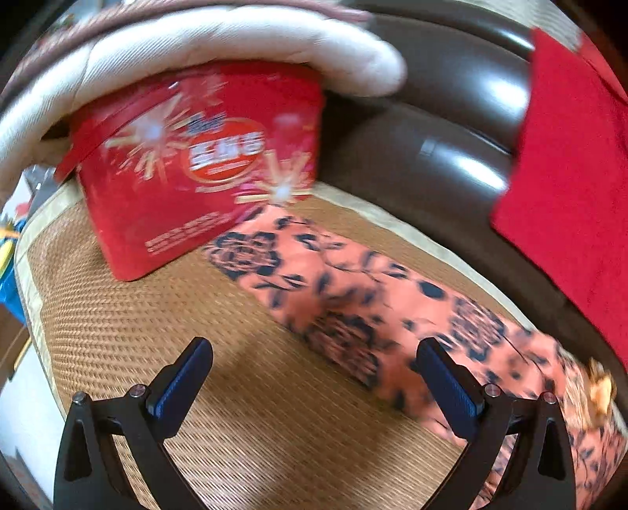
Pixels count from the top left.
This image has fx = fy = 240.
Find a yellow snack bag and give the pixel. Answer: Not in frame.
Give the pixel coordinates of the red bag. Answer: (x=196, y=169)
